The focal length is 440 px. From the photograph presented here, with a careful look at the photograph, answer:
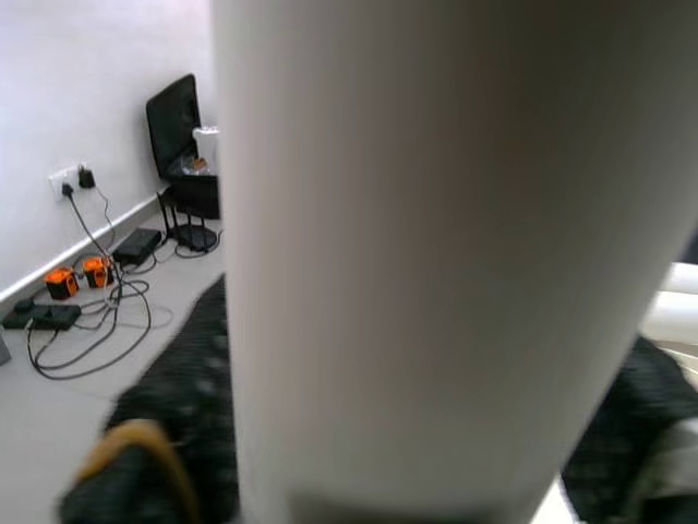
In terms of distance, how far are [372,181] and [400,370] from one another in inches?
0.89

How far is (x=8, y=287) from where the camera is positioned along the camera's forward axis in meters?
1.196

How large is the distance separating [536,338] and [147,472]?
0.051 meters

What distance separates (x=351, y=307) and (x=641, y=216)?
0.033 meters

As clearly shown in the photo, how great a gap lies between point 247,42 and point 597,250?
43mm

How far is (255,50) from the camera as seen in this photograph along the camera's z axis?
45mm

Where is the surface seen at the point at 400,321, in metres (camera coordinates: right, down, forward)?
(0.006, 0.007, 0.050)

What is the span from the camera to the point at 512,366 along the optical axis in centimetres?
5.2

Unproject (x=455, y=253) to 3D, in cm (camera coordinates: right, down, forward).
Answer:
(1.1, 0.0, 4.7)

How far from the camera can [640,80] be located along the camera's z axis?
0.133ft

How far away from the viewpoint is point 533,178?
0.044 meters

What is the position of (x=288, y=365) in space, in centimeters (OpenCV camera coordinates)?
(-0.8, 1.4, 5.6)

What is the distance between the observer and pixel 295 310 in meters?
0.053

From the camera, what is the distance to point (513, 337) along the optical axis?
0.165ft

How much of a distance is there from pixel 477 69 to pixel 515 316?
1.04 inches

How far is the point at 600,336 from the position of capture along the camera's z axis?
53 millimetres

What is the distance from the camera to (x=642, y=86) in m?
0.041

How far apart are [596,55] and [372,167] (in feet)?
0.075
